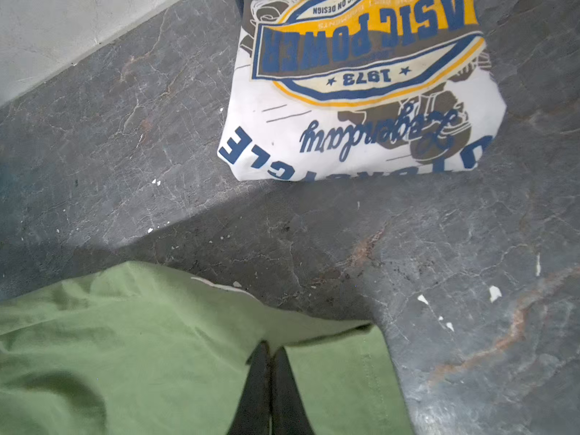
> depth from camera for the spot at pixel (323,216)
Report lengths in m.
Approximately 0.226 m
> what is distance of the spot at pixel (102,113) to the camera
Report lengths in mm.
Approximately 308 mm
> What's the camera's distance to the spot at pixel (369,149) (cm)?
Approximately 18.0 cm
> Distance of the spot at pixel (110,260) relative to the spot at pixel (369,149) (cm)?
Approximately 30.3 cm
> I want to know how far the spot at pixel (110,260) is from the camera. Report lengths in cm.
Approximately 27.7 cm
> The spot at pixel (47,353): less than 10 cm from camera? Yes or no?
No
